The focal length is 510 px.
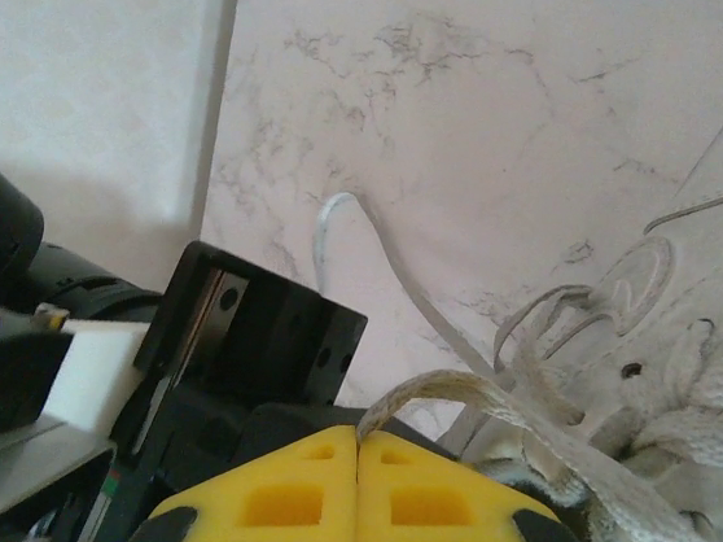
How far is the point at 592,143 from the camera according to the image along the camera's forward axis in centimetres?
20.3

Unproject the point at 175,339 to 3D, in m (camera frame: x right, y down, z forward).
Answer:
(-0.048, 0.017, 0.130)

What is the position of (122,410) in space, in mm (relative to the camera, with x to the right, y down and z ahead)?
(-62, 36, 131)

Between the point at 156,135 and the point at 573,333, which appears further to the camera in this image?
the point at 156,135

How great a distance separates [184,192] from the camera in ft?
2.10

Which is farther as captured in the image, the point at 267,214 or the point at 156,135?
the point at 156,135

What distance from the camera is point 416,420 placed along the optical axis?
27.9 centimetres

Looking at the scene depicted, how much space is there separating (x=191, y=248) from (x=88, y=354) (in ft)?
0.12

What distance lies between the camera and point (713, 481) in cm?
8.0

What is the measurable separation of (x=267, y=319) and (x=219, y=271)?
0.77 inches

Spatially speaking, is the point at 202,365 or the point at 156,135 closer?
the point at 202,365

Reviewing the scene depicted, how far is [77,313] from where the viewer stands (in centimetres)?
15.9

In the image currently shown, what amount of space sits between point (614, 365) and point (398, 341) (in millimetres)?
196

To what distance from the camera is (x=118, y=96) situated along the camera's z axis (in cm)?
56.6

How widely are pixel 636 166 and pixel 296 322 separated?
138mm

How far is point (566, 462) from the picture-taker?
0.276 ft

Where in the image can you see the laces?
(511, 401)

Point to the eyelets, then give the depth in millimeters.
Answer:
(627,367), 98 millimeters

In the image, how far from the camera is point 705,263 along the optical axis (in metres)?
0.11
